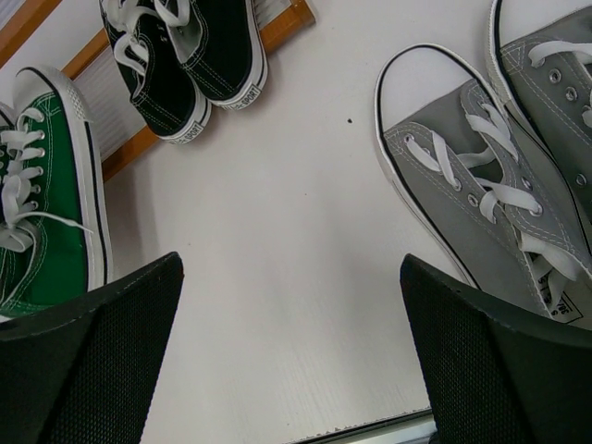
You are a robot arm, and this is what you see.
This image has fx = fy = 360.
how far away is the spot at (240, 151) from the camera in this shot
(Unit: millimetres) 369 mm.
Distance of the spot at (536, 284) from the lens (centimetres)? The camera is 20.7 cm from the spot at (536, 284).
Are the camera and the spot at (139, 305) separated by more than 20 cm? No.
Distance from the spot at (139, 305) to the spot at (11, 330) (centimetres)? approx 3.7 cm
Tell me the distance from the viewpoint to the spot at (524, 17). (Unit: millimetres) I'd estimate 236 mm.
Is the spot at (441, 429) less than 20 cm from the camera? Yes.
